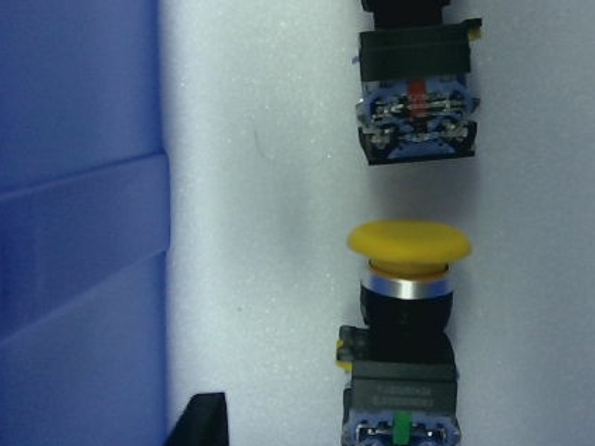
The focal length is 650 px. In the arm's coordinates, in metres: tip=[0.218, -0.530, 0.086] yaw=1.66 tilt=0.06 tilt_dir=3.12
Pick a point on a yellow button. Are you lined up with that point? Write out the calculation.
Yellow button: at (398, 246)
Going straight down, the gripper lands at: (423, 353)
Offset right in the image: about -0.007 m
Offset up in the image: about 0.033 m
Image right, in the arm's axes = (cos(yaw), sin(yaw)) = (cos(1.66), sin(1.66)) = (-0.089, 0.996)
Image up, in the arm's axes = (-sin(yaw), cos(yaw)) = (-0.996, -0.089)
Move = offset right * image right + offset up * image up = -0.007 * (-0.089, 0.996) + 0.033 * (-0.996, -0.089) = (-0.032, -0.010) m
Goal = tip + move = (0.218, -0.530) + (-0.032, -0.010) = (0.186, -0.540) m
Length of the move = sqrt((-0.032)^2 + (-0.010)^2) = 0.034 m
Lined up (within 0.02 m)? 0.034 >= 0.02, so no
